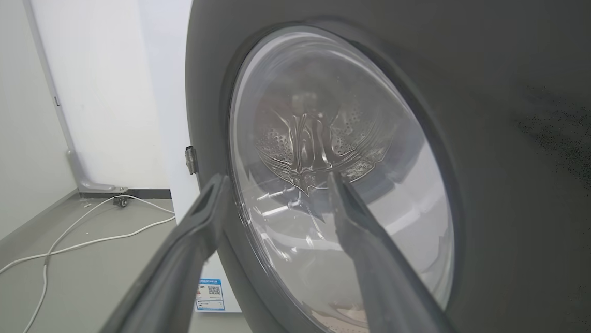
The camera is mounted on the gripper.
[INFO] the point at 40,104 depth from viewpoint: 88 centimeters
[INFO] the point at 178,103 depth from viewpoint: 40 centimeters
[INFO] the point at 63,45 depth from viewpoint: 86 centimeters
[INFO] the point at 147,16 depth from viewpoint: 35 centimeters
